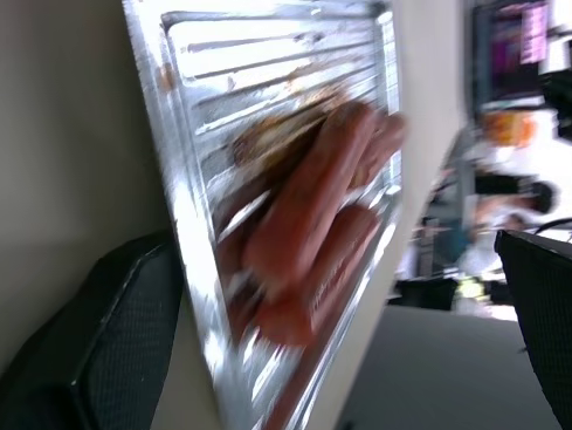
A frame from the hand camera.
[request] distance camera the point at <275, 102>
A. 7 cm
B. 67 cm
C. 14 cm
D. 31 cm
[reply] C
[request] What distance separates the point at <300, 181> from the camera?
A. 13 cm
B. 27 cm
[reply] A
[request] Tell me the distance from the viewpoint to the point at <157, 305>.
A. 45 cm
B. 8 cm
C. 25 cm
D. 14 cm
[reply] B
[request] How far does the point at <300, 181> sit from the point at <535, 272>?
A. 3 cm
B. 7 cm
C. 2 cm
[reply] B
